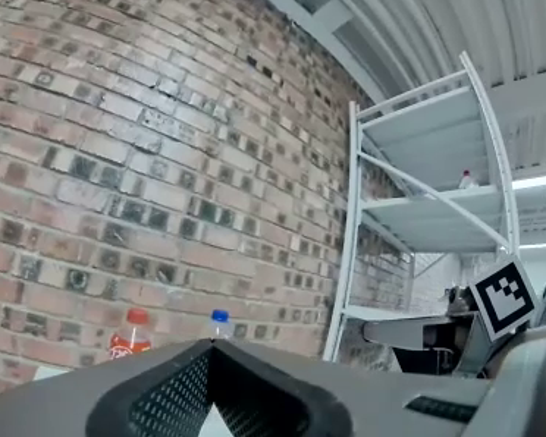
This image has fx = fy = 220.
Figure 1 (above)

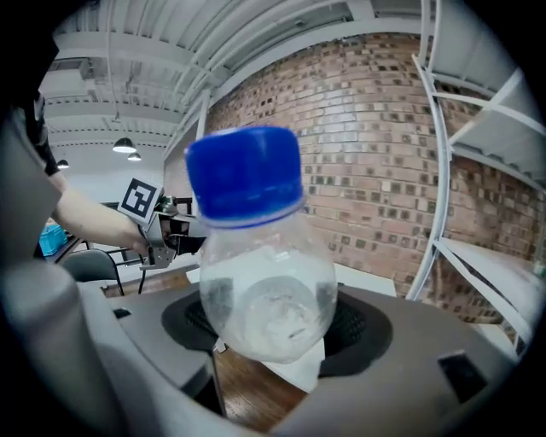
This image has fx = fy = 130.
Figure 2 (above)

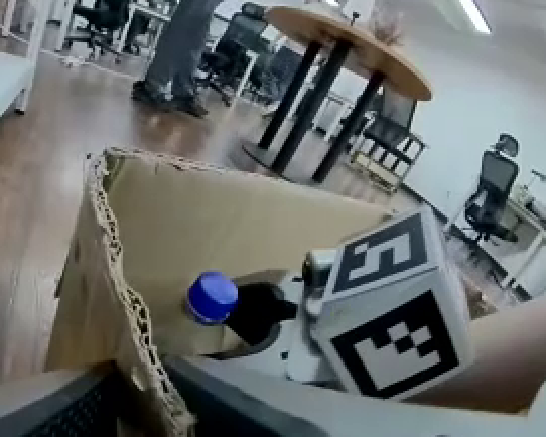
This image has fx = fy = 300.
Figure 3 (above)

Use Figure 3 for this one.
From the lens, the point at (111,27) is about 233 centimeters away.
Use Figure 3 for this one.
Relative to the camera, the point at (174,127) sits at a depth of 143 centimeters.
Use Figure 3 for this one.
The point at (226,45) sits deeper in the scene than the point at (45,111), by 208 centimeters.
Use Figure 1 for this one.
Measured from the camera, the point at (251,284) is 65 centimeters away.
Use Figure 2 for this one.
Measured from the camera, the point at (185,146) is 243 centimeters away.
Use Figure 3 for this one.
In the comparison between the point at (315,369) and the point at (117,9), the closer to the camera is the point at (315,369).
